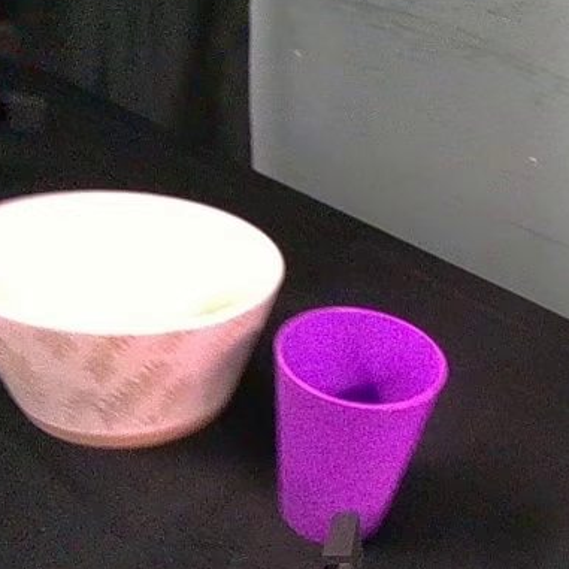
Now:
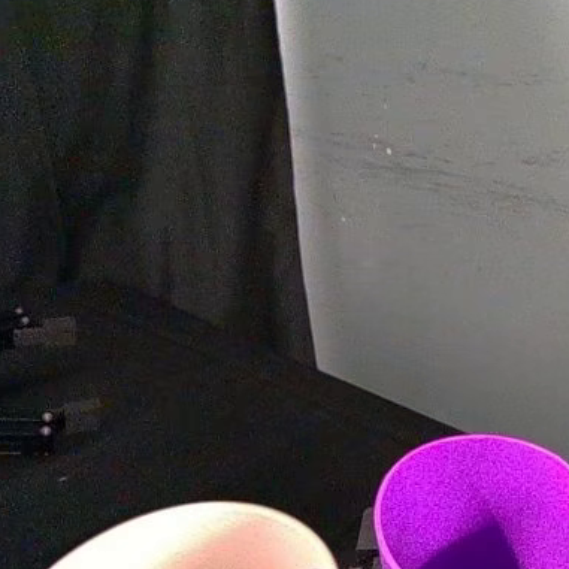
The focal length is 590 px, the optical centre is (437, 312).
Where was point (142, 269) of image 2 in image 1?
[75, 70]
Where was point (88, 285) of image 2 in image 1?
[14, 69]
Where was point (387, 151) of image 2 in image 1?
out of view
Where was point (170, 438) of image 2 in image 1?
hidden
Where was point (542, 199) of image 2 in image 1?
[501, 52]
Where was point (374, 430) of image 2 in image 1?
[314, 223]
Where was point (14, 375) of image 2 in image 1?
out of view
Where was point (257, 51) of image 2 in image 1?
out of view
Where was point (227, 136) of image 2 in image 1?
out of view
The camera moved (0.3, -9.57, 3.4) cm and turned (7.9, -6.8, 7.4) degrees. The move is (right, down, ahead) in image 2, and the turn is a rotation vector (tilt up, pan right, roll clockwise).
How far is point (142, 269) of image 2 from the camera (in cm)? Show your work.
Same point in image 1: (75, 70)
Lens distortion: too large to triangulate
Estimated depth ≈ 89.3 cm
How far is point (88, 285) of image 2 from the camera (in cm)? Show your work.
Same point in image 1: (14, 69)
Lens distortion: too large to triangulate
Estimated depth ≈ 77.2 cm
